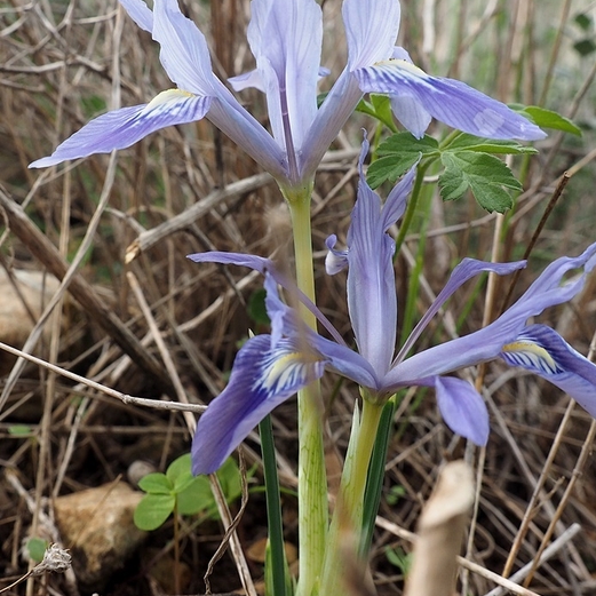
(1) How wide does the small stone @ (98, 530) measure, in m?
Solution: roughly 0.017 m
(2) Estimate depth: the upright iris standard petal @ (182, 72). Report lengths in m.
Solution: roughly 0.158 m
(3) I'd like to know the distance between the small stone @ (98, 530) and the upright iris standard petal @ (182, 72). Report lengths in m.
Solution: roughly 0.099 m
